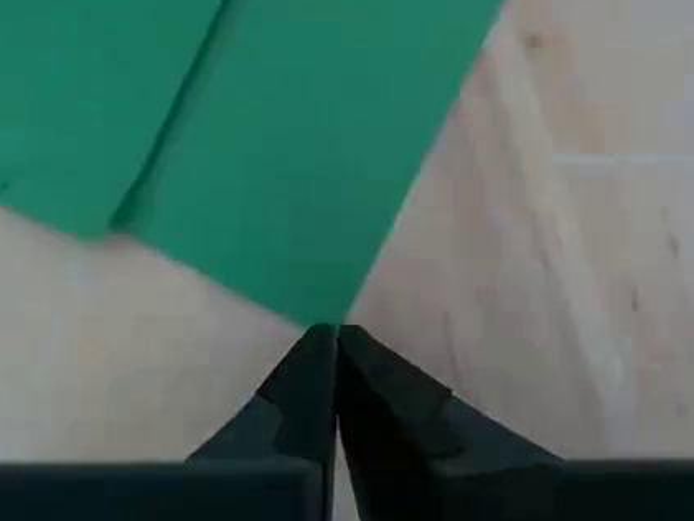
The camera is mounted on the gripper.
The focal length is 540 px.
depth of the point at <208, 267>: 11.1 cm.
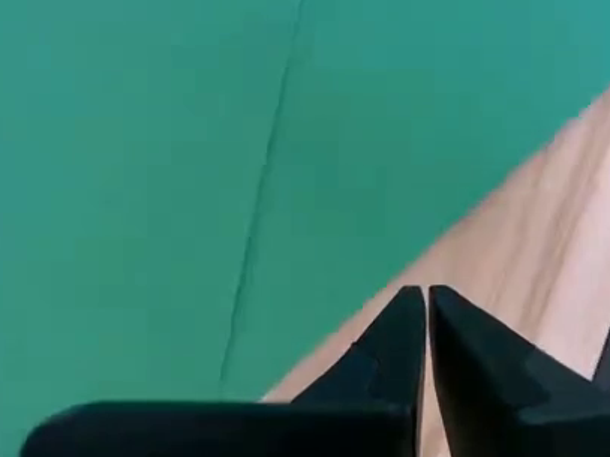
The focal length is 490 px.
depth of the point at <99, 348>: 14.5 cm.
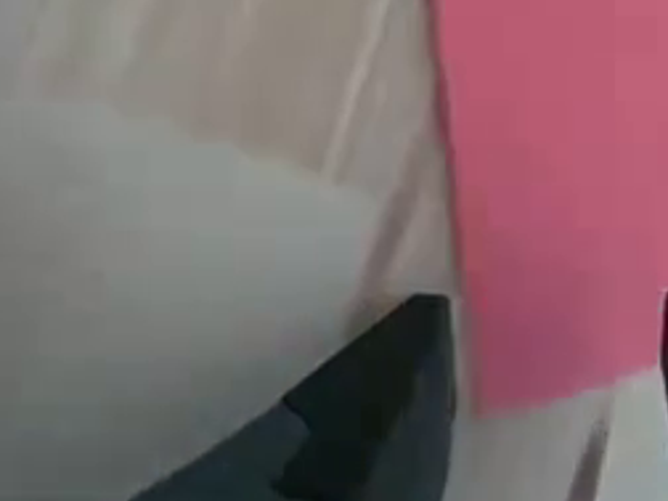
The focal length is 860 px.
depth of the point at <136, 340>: 9.1 cm.
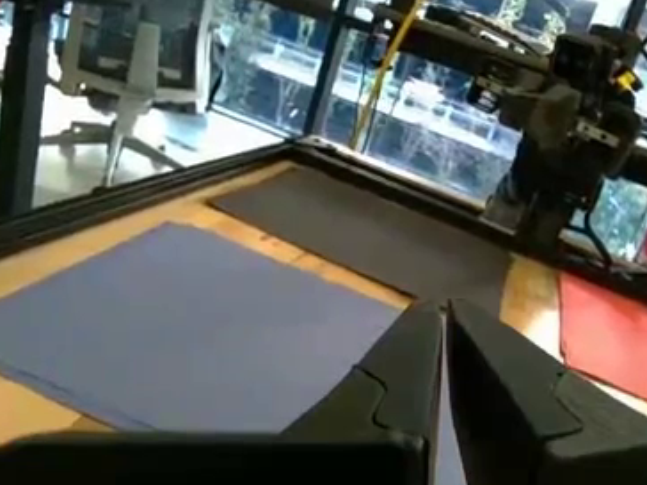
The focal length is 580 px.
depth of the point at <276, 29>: 354.3 cm.
